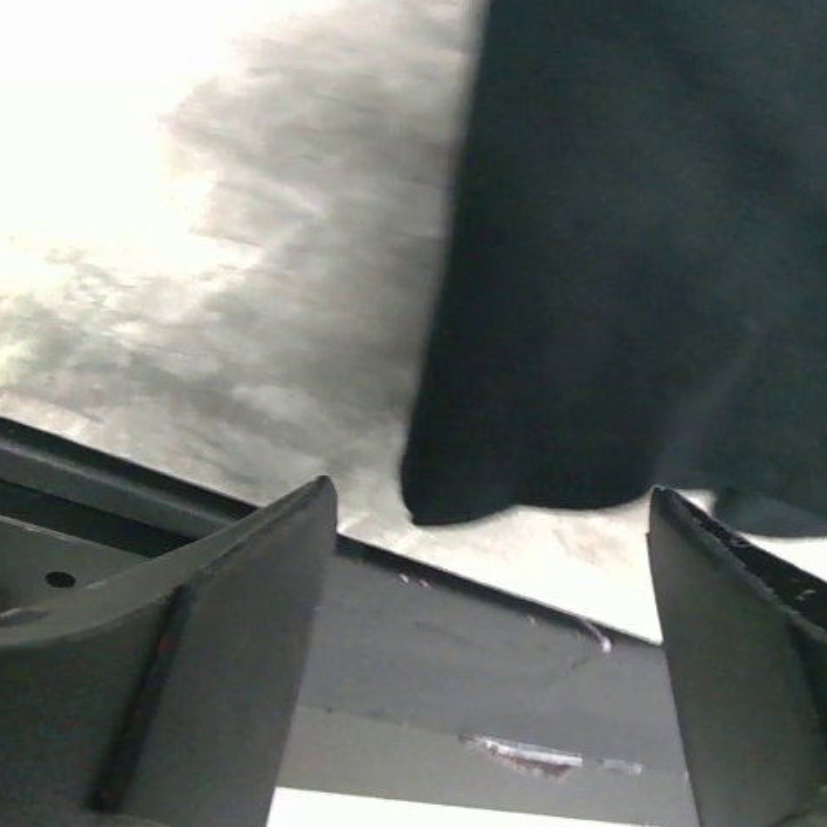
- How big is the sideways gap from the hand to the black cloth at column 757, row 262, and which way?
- 5.7 cm to the right
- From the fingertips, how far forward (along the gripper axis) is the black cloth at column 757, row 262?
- 3.6 cm
